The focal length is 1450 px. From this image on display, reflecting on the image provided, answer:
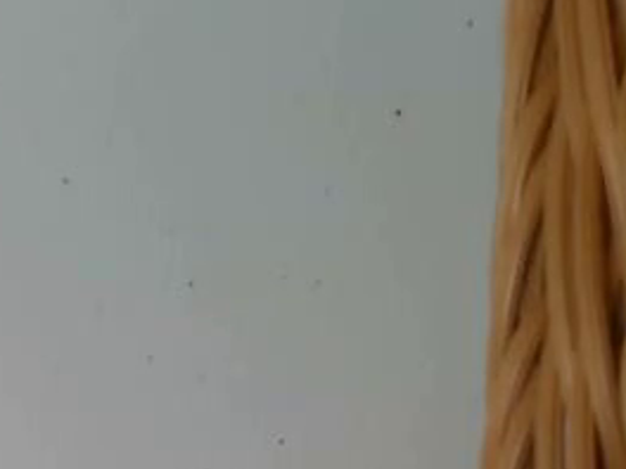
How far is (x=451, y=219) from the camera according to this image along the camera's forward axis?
0.257 metres

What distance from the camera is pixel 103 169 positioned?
0.237 meters

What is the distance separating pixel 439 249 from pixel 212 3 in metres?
0.058

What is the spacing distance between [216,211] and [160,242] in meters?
0.011

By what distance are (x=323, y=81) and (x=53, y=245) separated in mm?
56

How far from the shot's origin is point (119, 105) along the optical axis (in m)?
0.239

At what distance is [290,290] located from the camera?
24.4 cm

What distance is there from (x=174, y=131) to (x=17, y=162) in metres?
0.027

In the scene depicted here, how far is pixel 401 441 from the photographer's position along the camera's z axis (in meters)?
0.247

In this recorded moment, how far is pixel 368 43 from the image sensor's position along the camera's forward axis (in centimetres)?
25.8

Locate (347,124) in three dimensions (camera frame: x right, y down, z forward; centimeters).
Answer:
(0.6, -1.9, 25.4)

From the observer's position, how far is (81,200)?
234 mm

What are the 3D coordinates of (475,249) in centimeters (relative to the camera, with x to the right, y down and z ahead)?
(2.9, 0.3, 25.8)

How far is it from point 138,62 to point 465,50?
6.1 centimetres

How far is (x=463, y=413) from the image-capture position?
0.826ft

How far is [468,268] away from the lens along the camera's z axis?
0.842 ft

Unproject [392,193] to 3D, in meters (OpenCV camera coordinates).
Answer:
(0.014, -0.007, 0.254)
